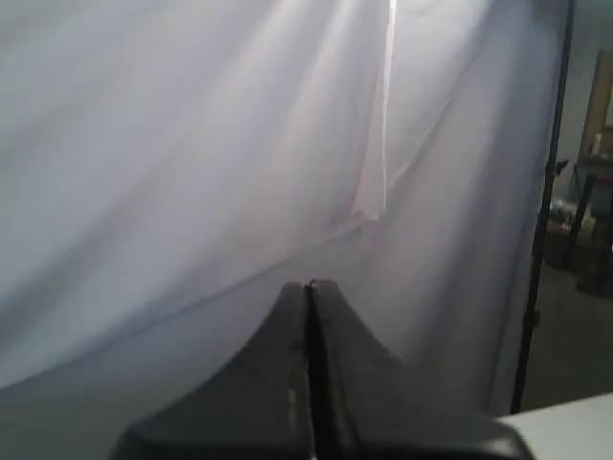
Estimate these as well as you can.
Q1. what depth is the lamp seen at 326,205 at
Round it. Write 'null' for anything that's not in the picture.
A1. null

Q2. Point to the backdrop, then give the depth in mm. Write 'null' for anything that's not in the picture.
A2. 192,144, 817 mm

